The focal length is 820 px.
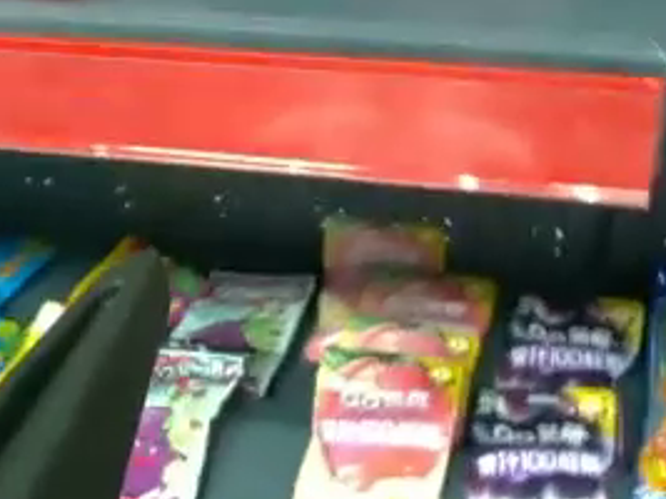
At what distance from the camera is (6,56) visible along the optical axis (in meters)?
0.312

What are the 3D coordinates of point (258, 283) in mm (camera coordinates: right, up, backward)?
(-66, -33, -768)

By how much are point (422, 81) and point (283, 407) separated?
0.448 m

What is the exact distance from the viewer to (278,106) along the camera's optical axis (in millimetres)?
279

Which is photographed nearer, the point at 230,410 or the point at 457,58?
the point at 457,58

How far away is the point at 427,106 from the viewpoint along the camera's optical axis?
10.32 inches

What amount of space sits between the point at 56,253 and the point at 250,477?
33.5 cm

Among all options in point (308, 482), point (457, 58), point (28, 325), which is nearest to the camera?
point (457, 58)

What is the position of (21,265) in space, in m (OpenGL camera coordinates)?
(-0.295, -0.018, -0.825)

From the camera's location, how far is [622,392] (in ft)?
2.012

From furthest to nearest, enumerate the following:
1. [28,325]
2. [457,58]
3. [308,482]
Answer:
[28,325], [308,482], [457,58]

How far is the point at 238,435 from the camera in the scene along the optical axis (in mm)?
655

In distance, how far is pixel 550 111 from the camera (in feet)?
0.822

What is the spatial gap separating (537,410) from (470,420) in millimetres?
53

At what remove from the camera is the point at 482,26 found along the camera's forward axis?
0.870 ft

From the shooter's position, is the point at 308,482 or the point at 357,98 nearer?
the point at 357,98

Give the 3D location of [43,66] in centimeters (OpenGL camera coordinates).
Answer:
(-10.0, 6.4, -30.8)

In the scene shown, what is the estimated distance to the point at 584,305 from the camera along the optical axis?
677 millimetres

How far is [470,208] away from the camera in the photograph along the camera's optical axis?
0.693m

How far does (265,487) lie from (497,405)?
19.0 cm

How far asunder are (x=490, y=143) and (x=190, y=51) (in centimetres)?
10.6

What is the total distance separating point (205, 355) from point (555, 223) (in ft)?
1.019

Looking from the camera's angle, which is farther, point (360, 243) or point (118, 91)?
point (360, 243)
